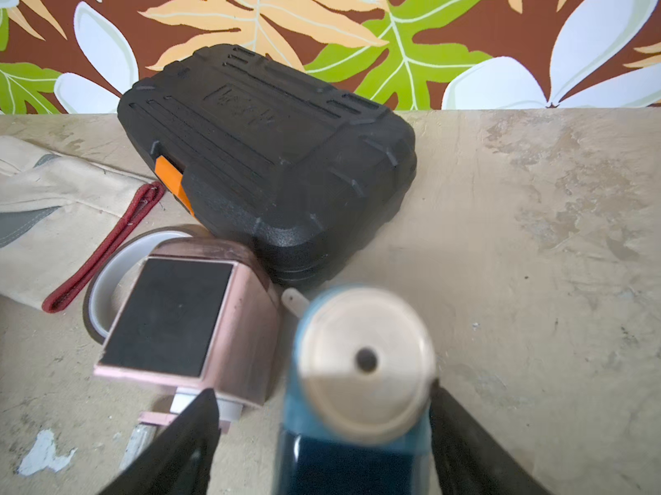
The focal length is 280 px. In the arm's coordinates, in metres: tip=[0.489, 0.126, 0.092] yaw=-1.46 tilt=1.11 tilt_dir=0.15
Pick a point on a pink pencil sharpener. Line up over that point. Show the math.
Pink pencil sharpener: at (183, 317)
Going straight down, the gripper lands at: (323, 404)
Offset right in the image ≈ -0.057 m
Offset up in the image ≈ 0.029 m
Image right, in the arm's axes = (cos(yaw), sin(yaw)) = (cos(-1.46), sin(-1.46)) = (0.111, -0.994)
Image up, in the arm's axes = (-sin(yaw), cos(yaw)) = (0.994, 0.111)
Move = offset right × image right + offset up × image up = -0.057 × (0.111, -0.994) + 0.029 × (0.994, 0.111) = (0.022, 0.060) m
Goal = tip + move = (0.489, 0.126) + (0.022, 0.060) = (0.511, 0.186) m
Distance to move = √(0.022² + 0.060²) = 0.064 m
Lined up before moving (within 0.02 m)? 0.064 ≥ 0.02, so no
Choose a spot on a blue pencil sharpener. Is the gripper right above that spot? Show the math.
Blue pencil sharpener: at (355, 364)
Going straight down, the gripper lands at: (323, 404)
Offset right in the image ≈ 0.011 m
Offset up in the image ≈ 0.011 m
Image right, in the arm's axes = (cos(yaw), sin(yaw)) = (cos(-1.46), sin(-1.46)) = (0.111, -0.994)
Image up, in the arm's axes = (-sin(yaw), cos(yaw)) = (0.994, 0.111)
Move = offset right × image right + offset up × image up = 0.011 × (0.111, -0.994) + 0.011 × (0.994, 0.111) = (0.012, -0.010) m
Goal = tip + move = (0.489, 0.126) + (0.012, -0.010) = (0.501, 0.116) m
Distance to move = √(0.012² + (-0.010)²) = 0.016 m
Lined up (within 0.02 m)? 0.016 < 0.02, so yes
